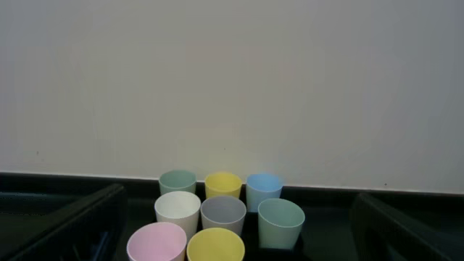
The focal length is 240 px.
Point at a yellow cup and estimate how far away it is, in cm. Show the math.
Position in the image: (214, 245)
Edges: (188, 244), (243, 244)
Size in the image = 243 − 188 = 55 px
Physical size ≈ 7.3 cm
Distance from the camera = focal length × physical size ÷ size in the image = 240 × 7.3 ÷ 55 = 31.9 cm
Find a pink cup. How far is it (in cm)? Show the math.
Position in the image: (156, 243)
Edges: (128, 241), (186, 241)
Size in the image = 186 − 128 = 58 px
Physical size ≈ 7.5 cm
Distance from the camera = focal length × physical size ÷ size in the image = 240 × 7.5 ÷ 58 = 31.0 cm
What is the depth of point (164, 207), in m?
0.398
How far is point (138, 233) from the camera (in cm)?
31.8
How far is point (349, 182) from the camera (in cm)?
55.3
